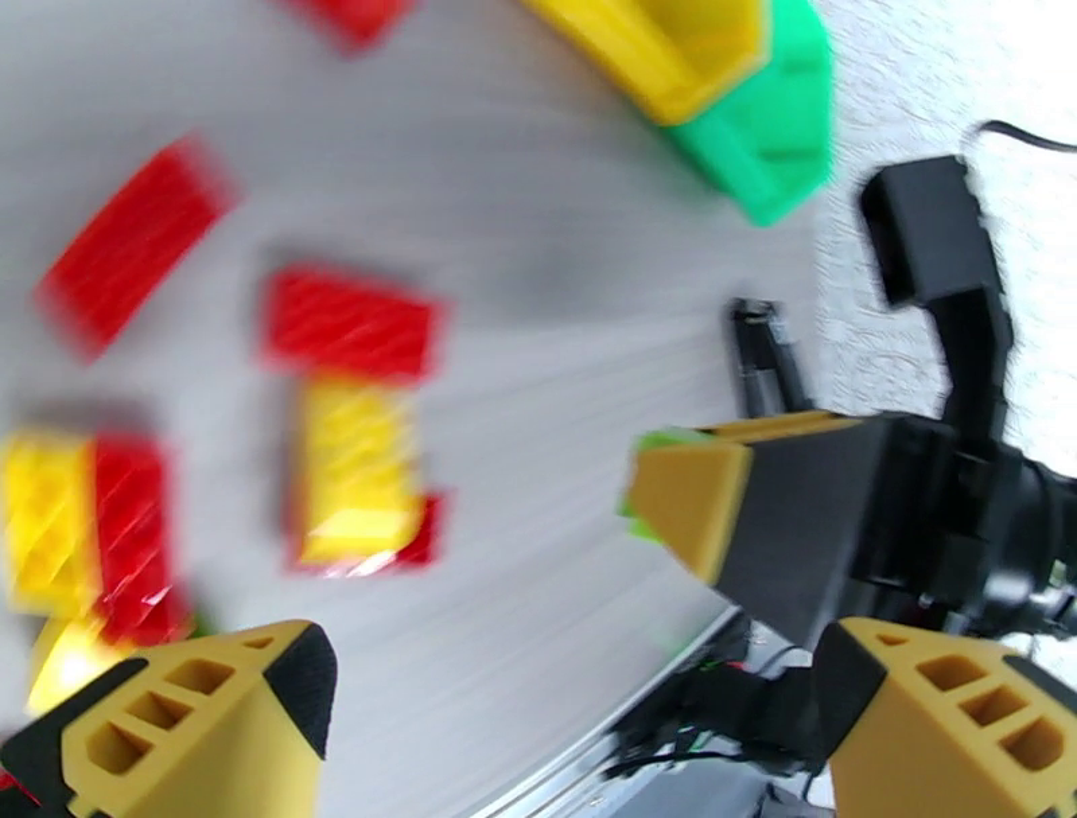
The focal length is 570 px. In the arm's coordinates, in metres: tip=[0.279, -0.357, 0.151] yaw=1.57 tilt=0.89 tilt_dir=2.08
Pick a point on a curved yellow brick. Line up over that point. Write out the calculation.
Curved yellow brick: pixel (361, 483)
Spot straight below the gripper: (323, 537)
Gap right in the image: about 0.016 m
Gap up in the image: about 0.015 m
Image right, in the arm's axes = (cos(yaw), sin(yaw)) = (cos(1.57), sin(1.57)) = (0.001, 1.000)
Image up, in the arm's axes = (-sin(yaw), cos(yaw)) = (-1.000, 0.001)
Move = gap right * image right + gap up * image up = 0.016 * (0.001, 1.000) + 0.015 * (-1.000, 0.001) = (-0.015, 0.016) m
Target = tip + move = (0.279, -0.357) + (-0.015, 0.016) = (0.264, -0.341) m
Distance to move = sqrt((-0.015)^2 + 0.016^2) = 0.022 m
Lined up to begin with (within 0.02 m)? 0.022 >= 0.02, so no
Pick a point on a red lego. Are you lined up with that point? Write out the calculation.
Red lego: pixel (338, 322)
Spot straight below the gripper: (323, 537)
Gap right in the image: about 0.017 m
Gap up in the image: about 0.065 m
Image right, in the arm's axes = (cos(yaw), sin(yaw)) = (cos(1.57), sin(1.57)) = (0.001, 1.000)
Image up, in the arm's axes = (-sin(yaw), cos(yaw)) = (-1.000, 0.001)
Move = gap right * image right + gap up * image up = 0.017 * (0.001, 1.000) + 0.065 * (-1.000, 0.001) = (-0.065, 0.017) m
Target = tip + move = (0.279, -0.357) + (-0.065, 0.017) = (0.214, -0.340) m
Distance to move = sqrt((-0.065)^2 + 0.017^2) = 0.067 m
Lined up (within 0.02 m)? 0.067 >= 0.02, so no
